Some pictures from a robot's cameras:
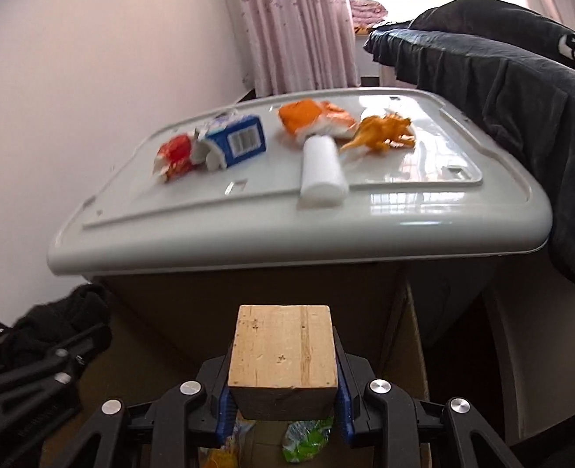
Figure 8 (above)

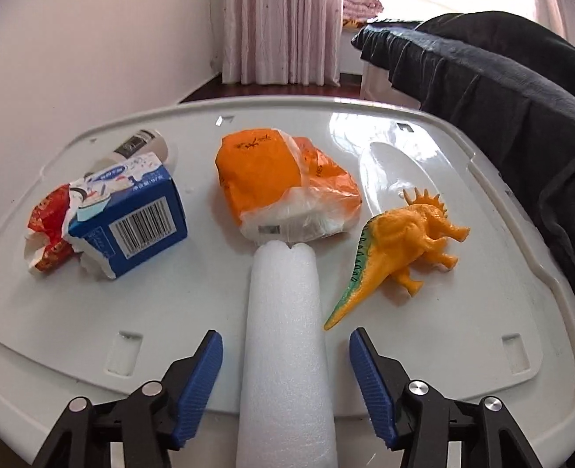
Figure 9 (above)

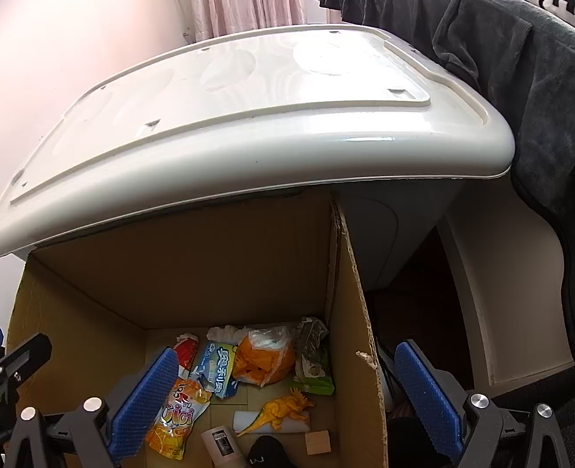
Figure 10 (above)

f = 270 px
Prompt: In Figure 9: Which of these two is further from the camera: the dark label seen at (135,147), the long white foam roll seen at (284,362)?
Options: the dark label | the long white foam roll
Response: the dark label

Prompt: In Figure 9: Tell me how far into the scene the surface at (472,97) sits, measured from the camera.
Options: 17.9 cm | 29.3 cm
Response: 29.3 cm

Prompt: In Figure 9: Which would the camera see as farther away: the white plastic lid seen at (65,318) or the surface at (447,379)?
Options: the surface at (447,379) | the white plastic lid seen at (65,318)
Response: the white plastic lid seen at (65,318)

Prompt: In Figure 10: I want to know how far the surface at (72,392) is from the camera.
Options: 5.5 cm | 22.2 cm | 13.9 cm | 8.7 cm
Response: 22.2 cm

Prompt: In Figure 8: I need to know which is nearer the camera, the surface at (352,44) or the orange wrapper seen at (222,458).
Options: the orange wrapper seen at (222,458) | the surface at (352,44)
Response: the orange wrapper seen at (222,458)

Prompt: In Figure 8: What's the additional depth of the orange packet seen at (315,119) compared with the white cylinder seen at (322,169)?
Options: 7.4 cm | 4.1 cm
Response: 7.4 cm

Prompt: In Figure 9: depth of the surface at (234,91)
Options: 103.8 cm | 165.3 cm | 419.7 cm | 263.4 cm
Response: 165.3 cm

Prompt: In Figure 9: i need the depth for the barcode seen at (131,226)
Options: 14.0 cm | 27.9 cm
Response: 14.0 cm

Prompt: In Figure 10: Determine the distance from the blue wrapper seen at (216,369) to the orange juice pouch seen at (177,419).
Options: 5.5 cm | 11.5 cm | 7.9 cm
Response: 11.5 cm

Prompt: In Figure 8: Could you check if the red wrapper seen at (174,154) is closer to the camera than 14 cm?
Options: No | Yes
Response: No

